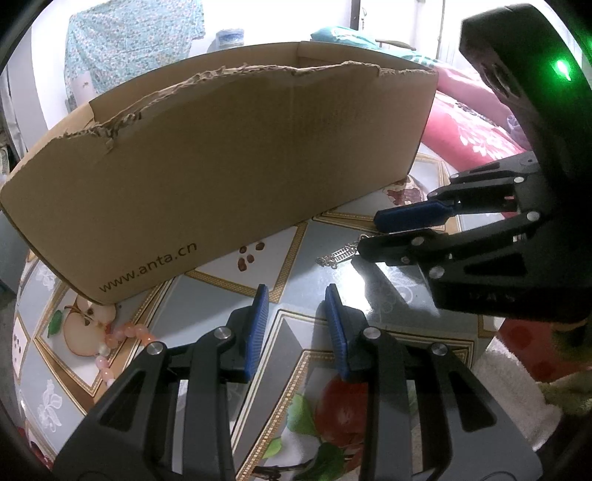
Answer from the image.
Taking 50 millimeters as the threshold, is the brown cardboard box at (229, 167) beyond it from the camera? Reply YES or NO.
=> YES
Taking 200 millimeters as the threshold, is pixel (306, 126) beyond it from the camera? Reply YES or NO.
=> NO
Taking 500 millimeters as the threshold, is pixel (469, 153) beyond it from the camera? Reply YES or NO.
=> NO
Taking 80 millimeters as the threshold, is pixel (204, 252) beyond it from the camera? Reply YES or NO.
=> YES
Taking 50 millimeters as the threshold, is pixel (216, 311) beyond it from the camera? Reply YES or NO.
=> YES
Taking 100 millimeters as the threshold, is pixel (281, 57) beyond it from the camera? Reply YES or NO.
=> YES
